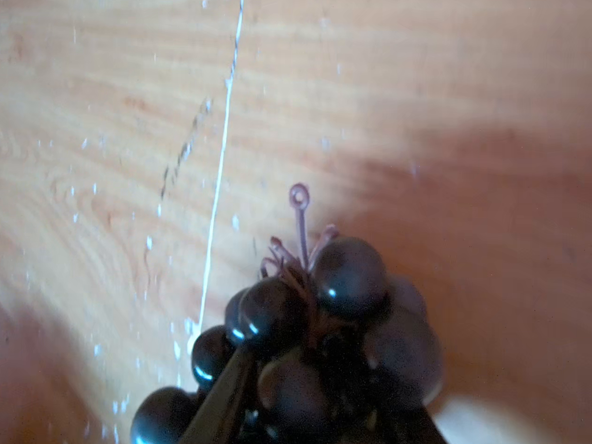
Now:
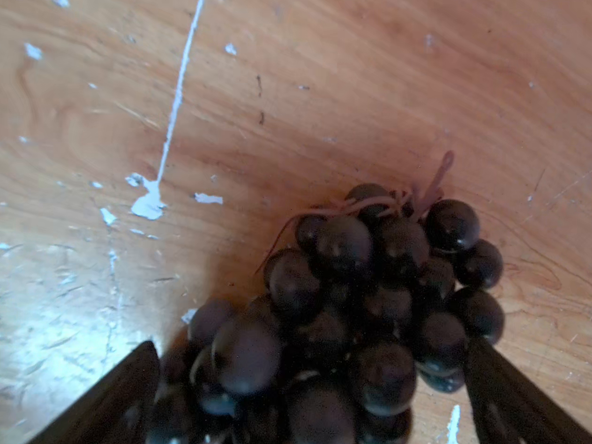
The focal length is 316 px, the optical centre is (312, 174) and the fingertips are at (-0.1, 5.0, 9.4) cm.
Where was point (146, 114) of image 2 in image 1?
[191, 275]
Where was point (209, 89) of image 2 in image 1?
[223, 253]
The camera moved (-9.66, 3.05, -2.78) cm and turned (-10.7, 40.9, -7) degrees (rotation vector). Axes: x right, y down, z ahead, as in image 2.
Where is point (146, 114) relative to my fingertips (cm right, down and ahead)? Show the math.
In image 1: (191, 275)
Lens distortion: small
Corrected for the turn = (191, 275) rotated by (10.7, -40.9, 7) degrees = (-275, 223)
Disparity in x = -275 - 146 = -421 px
Pixels from centre = -275 - 312 = -587 px
Depth = (focal length · move right - pixels from centre · move ahead) / disparity = (316 · (-9.66) - (-587) · (-2.78)) / (-421) = (-3052.56 - 1631.86) / (-421) = -4684.42 / (-421) = 11.1 cm
Right of the camera = (x - centre x) · depth / focal length = (146 - 312) · 11.1 / 316 = -5.8 cm
Down from the camera = (y - centre y) · depth / focal length = (114 - 174) · 11.1 / 316 = -2.1 cm
From the fingertips = (right, down, depth) - fingertips = (-5.8, -2.1, 11.1) - (-0.1, 5.0, 9.4) = (-5.7, -7.1, 1.7) cm
Would closing now pinch that exact spot? no
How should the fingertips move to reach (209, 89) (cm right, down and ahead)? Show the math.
In image 1: (223, 253)
Lens distortion: small
Corrected for the turn = (223, 253) rotated by (10.7, -40.9, 7) degrees = (-169, 184)
Disparity in x = -169 - 209 = -378 px
Pixels from centre = -169 - 312 = -481 px
Depth = (focal length · move right - pixels from centre · move ahead) / disparity = (316 · (-9.66) - (-481) · (-2.78)) / (-378) = (-3052.56 - 1337.18) / (-378) = -4389.74 / (-378) = 11.6 cm
Right of the camera ≈ -3.8 cm
Down from the camera ≈ -2.9 cm
From the fingertips = (right, down, depth) - fingertips = (-3.8, -2.9, 11.6) - (-0.1, 5.0, 9.4) = (-3.7, -7.9, 2.2) cm
Would closing now pinch that exact spot? no
